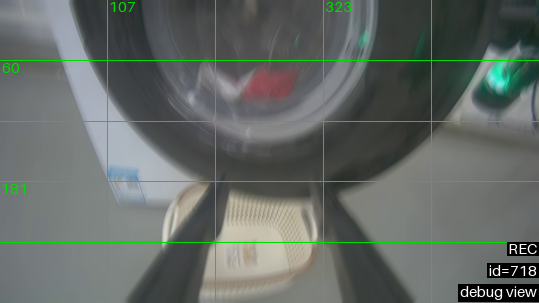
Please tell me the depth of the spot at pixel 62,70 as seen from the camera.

Approximately 30.5 in.

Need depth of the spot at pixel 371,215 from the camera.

Approximately 28.2 in.

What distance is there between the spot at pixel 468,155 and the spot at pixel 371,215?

Approximately 41.3 in.

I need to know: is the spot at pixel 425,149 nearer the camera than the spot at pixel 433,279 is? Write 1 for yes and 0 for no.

0

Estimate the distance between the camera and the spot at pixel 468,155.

Approximately 48.9 in.

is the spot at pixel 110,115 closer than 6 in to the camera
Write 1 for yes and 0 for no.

0

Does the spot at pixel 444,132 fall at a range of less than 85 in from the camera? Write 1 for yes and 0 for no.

1

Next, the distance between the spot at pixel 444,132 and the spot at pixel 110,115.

Approximately 72.1 in.

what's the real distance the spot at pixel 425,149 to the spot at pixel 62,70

Approximately 71.6 in.

